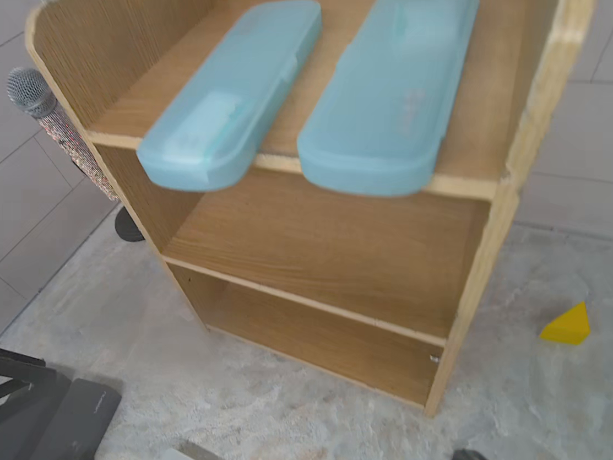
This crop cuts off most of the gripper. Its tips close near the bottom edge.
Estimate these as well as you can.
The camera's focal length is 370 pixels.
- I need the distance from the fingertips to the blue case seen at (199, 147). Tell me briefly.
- My estimate: 17.3 cm.
